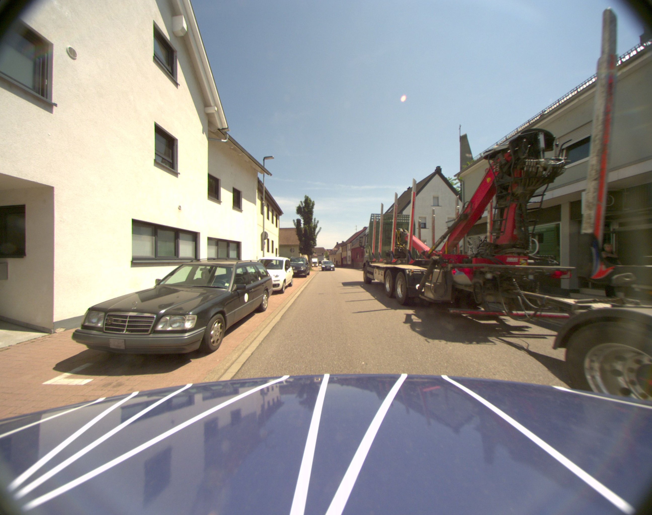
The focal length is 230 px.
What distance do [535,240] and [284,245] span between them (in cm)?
3326

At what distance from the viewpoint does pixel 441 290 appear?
16.3ft

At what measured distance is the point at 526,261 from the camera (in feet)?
13.8

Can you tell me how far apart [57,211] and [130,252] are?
1.89 m

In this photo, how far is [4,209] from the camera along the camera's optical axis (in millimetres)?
4232

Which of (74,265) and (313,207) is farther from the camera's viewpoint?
(313,207)

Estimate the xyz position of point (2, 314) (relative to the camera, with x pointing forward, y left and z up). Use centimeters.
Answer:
(427, 606, -103)

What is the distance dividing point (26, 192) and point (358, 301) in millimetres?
8253

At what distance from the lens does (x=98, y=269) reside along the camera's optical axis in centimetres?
499

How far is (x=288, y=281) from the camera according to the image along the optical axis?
34.7ft

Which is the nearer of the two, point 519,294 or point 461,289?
point 519,294

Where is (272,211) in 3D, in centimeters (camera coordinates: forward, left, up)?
(2124, 508, 448)

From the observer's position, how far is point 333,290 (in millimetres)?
11807

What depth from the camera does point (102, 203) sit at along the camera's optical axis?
5.05m

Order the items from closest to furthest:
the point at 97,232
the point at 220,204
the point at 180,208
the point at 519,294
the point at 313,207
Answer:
the point at 519,294, the point at 97,232, the point at 180,208, the point at 220,204, the point at 313,207

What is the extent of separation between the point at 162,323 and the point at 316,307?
16.4ft

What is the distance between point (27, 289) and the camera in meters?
4.16

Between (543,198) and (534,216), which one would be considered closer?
(543,198)

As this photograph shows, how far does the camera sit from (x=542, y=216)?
152 inches

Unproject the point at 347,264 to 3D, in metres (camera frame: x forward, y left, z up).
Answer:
(62.78, -5.50, -1.25)

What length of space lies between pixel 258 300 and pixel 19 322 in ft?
13.9

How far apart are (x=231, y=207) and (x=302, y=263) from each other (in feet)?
25.8

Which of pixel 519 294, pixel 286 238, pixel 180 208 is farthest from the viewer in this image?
pixel 286 238
